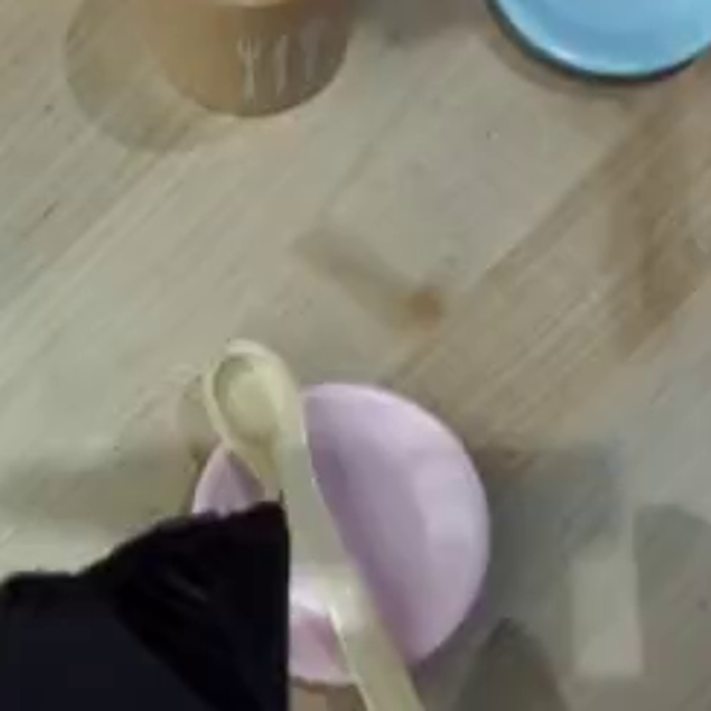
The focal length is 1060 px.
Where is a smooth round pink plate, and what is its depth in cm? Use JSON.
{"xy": [400, 485], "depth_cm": 29.0}
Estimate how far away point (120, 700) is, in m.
0.125
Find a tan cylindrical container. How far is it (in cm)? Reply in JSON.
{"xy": [272, 21], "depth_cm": 26.3}
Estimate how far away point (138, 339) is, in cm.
29.9
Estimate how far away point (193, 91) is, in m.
0.305
